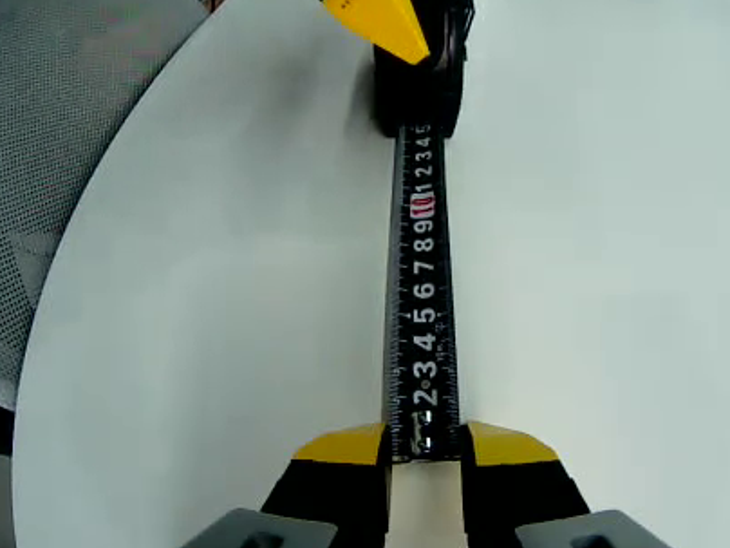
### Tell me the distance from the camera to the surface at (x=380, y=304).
From where the picture was taken, the surface at (x=380, y=304) is about 0.155 metres away.

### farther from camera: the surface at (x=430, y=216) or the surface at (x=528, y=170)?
Of the surface at (x=430, y=216) and the surface at (x=528, y=170), the more remote from the camera is the surface at (x=528, y=170).

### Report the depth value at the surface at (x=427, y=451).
The range from the camera to the surface at (x=427, y=451) is 0.111 metres.

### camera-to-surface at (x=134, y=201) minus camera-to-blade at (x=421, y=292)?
The difference in camera distance, the surface at (x=134, y=201) minus the blade at (x=421, y=292), is 0.073 metres.

